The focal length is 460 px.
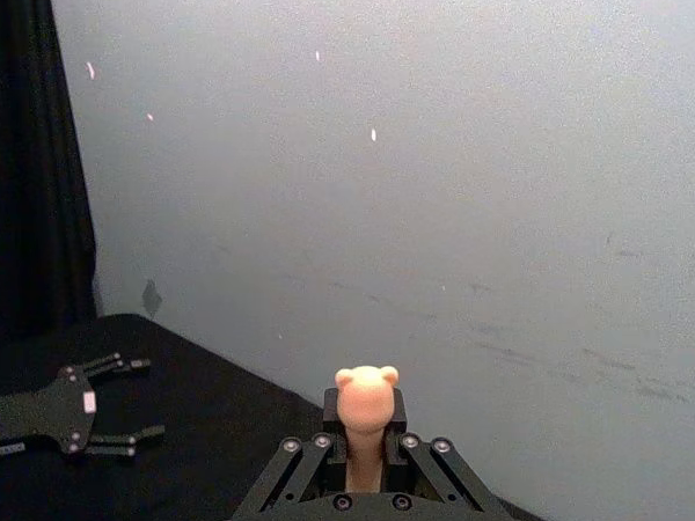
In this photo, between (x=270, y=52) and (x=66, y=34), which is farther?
(x=66, y=34)

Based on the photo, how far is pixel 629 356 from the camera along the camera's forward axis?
38.1 centimetres

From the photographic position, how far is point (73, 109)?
0.872 meters

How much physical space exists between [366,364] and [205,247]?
1.055ft

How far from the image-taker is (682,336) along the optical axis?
35.5cm

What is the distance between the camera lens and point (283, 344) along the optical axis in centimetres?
64.6

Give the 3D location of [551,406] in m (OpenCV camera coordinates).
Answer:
(0.192, 0.138, 0.430)

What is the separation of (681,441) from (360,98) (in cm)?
42.4

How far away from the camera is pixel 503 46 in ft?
1.268

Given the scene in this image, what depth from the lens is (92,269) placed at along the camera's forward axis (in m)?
0.957

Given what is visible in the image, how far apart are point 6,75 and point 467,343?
3.041ft

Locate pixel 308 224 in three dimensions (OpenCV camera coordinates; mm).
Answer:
(-48, -46, 568)

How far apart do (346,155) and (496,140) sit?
168mm

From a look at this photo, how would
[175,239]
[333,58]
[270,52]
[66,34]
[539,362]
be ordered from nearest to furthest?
1. [539,362]
2. [333,58]
3. [270,52]
4. [175,239]
5. [66,34]

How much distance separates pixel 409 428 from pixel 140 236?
58.2cm

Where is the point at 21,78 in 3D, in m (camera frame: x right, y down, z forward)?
(-0.602, -0.337, 0.823)

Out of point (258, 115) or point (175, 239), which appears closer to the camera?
point (258, 115)

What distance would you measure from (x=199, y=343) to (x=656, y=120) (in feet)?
2.288

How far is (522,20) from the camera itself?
0.373 m

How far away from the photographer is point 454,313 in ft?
1.547

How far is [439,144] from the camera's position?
1.447 feet

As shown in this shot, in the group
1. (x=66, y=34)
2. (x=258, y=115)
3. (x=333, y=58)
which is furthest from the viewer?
(x=66, y=34)

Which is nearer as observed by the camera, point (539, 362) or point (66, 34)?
point (539, 362)
